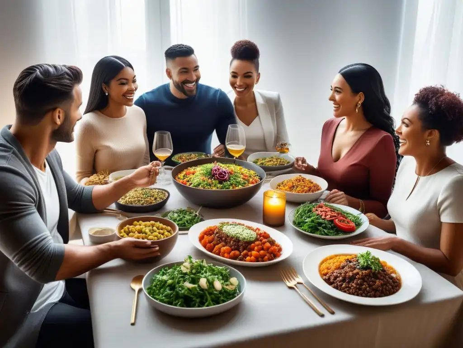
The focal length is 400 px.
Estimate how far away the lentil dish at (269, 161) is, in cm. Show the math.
Endpoints: (253, 162), (289, 161)
Physical size ≈ 24.3 cm
Apparent size = sqrt((289 - 253)^2 + (162 - 161)^2) = 36 px
Distance = focal length * physical size / apparent size = 400 * 24.3 / 36 = 270.0 cm
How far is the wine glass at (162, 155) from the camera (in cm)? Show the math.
Endpoints: (162, 130), (162, 184)
Physical size ≈ 30.3 cm
Apparent size = 184 - 130 = 54 px
Distance = focal length * physical size / apparent size = 400 * 30.3 / 54 = 224.4 cm
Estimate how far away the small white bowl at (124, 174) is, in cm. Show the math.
Endpoints: (108, 179), (136, 169)
Physical size ≈ 17.2 cm
Apparent size = sqrt((136 - 108)^2 + (179 - 169)^2) = 30 px
Distance = focal length * physical size / apparent size = 400 * 17.2 / 30 = 229.3 cm
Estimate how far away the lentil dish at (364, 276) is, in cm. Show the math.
Endpoints: (319, 274), (398, 274)
Physical size ≈ 26.6 cm
Apparent size = 398 - 319 = 79 px
Distance = focal length * physical size / apparent size = 400 * 26.6 / 79 = 134.7 cm
